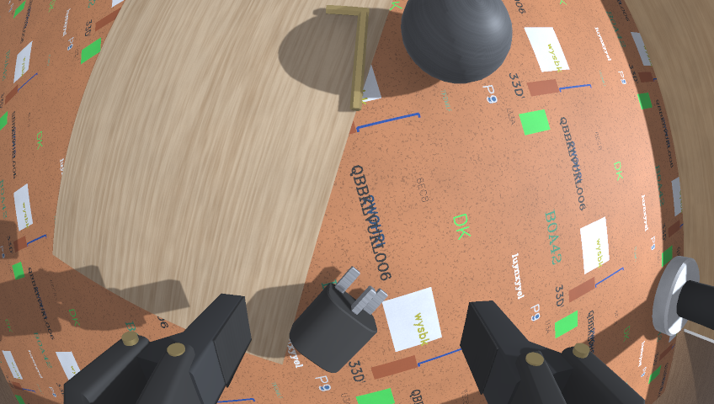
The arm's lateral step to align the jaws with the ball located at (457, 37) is 5 cm to the right.
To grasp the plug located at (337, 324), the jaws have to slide left.
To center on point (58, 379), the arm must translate left.
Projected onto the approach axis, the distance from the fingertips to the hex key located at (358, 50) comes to 11 cm.
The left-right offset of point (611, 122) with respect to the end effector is 22 cm to the right.
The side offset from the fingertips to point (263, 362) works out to 7 cm to the left.
